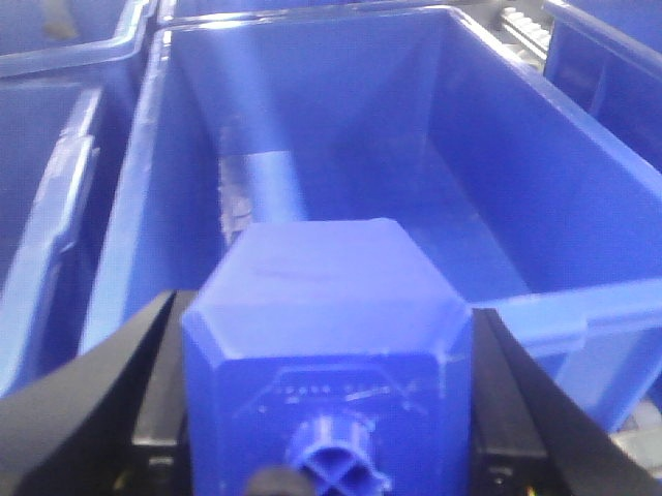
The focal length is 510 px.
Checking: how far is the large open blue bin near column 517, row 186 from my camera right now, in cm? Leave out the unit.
48.2
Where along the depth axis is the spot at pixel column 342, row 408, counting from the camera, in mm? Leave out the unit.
71
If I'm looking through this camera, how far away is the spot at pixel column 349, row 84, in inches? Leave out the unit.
25.2
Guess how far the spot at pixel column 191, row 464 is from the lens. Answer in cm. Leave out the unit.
7.9
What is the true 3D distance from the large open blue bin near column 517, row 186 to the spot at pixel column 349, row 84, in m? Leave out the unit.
0.259
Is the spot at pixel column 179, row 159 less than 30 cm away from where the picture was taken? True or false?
False.
